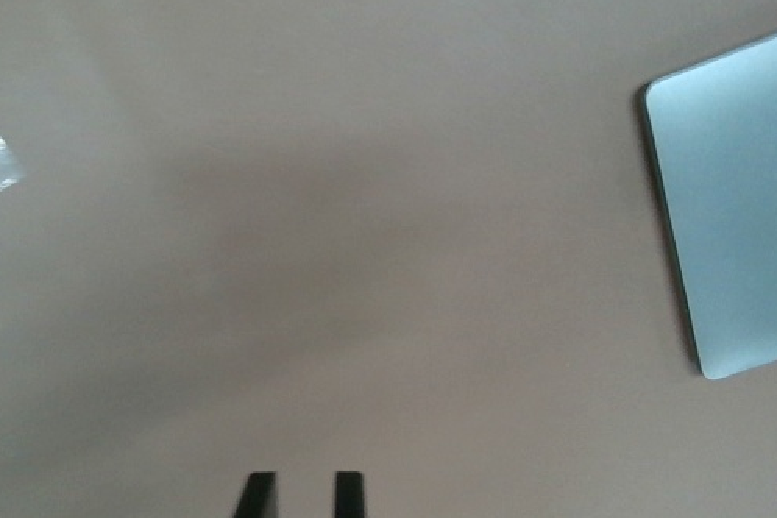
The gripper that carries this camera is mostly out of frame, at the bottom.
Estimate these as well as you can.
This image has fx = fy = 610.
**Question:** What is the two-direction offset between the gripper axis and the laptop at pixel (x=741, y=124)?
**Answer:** 25 cm right; 14 cm up.

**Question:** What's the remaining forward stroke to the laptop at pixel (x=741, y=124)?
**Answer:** ~21 cm.

